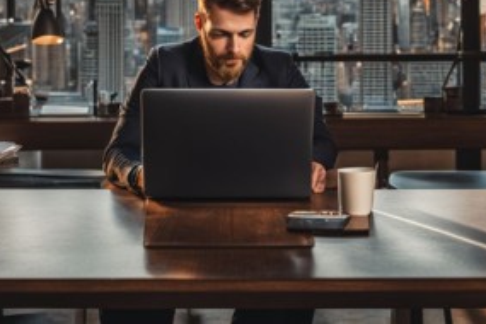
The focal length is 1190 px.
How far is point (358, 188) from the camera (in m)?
3.139
